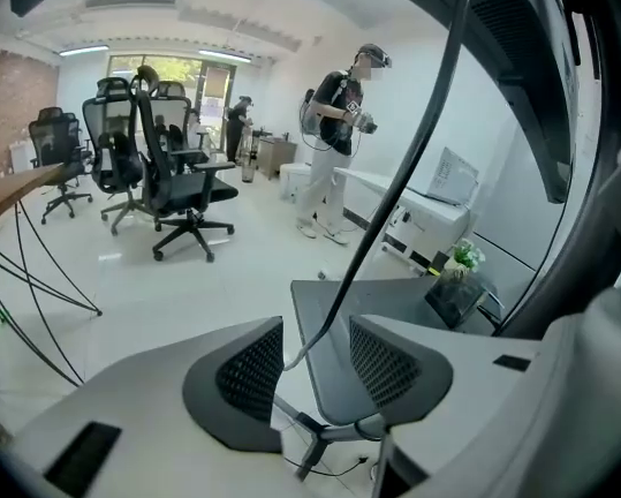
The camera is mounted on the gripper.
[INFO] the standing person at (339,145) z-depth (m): 1.24
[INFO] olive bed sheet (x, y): Not in frame
